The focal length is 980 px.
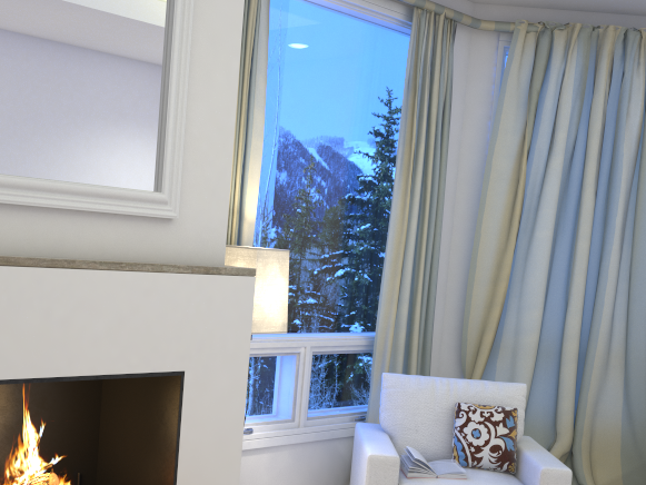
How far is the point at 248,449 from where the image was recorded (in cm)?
416

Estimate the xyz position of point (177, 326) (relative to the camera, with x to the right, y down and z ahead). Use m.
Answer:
(-0.48, 0.28, 3.21)

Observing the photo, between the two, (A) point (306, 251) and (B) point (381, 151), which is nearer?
(A) point (306, 251)

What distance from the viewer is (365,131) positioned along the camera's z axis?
185 inches

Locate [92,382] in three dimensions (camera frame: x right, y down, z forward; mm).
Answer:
(-836, 505, 3519)

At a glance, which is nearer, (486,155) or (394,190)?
(394,190)

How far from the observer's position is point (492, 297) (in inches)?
198

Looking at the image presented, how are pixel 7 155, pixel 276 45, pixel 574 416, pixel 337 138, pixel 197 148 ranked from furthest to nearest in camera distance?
pixel 574 416 > pixel 337 138 > pixel 276 45 > pixel 197 148 > pixel 7 155

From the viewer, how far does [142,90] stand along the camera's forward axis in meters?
3.17

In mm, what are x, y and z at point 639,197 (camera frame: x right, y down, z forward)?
(1574, -218, 5012)

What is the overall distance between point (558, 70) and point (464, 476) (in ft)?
7.27

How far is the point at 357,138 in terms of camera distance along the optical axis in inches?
183

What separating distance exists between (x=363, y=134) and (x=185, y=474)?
2024 mm

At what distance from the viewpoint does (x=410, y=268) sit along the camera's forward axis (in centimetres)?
473

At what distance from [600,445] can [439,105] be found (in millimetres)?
1905

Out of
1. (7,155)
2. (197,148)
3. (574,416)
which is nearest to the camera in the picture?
(7,155)

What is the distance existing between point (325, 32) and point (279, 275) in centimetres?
129

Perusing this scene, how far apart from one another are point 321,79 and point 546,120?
49.9 inches

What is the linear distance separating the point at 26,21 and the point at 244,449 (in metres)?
2.03

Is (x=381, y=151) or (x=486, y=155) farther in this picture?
(x=486, y=155)

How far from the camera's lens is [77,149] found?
3.00 meters

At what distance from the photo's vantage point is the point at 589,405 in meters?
4.99

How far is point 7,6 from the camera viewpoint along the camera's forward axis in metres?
2.82
